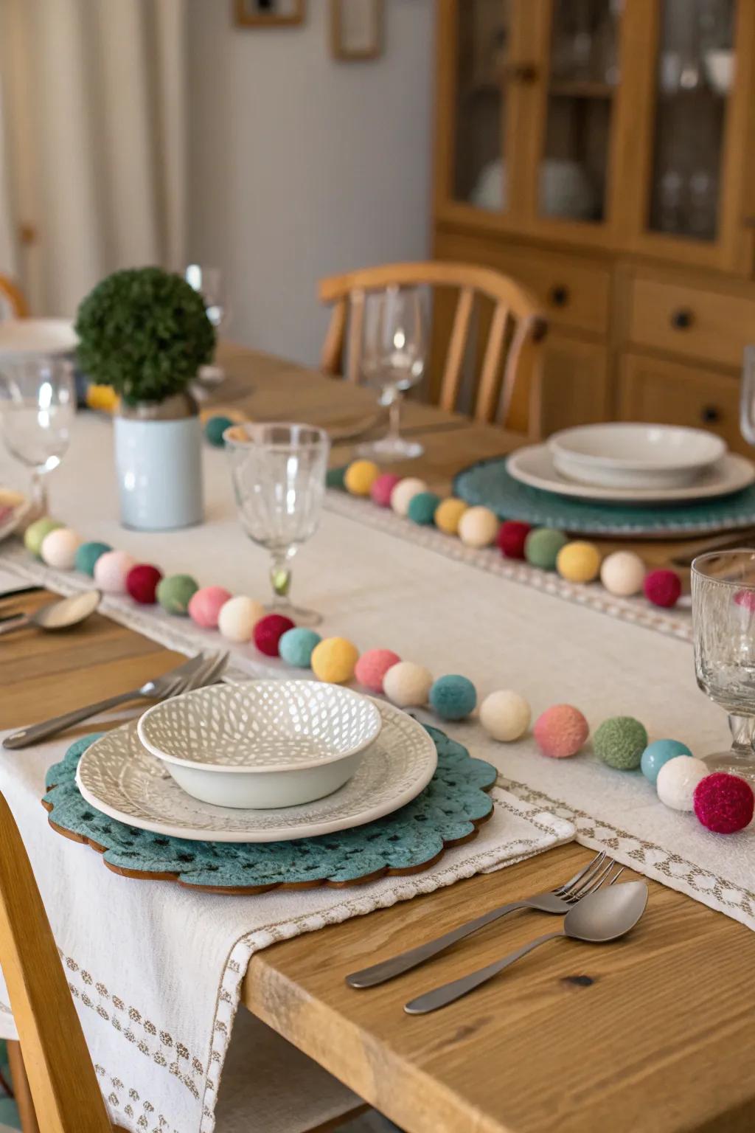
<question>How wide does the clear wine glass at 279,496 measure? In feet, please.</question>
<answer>0.3</answer>
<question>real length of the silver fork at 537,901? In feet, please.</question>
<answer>0.7</answer>
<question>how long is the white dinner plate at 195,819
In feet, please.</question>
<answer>0.8</answer>
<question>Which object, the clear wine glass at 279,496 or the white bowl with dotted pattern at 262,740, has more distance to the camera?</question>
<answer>clear wine glass</answer>
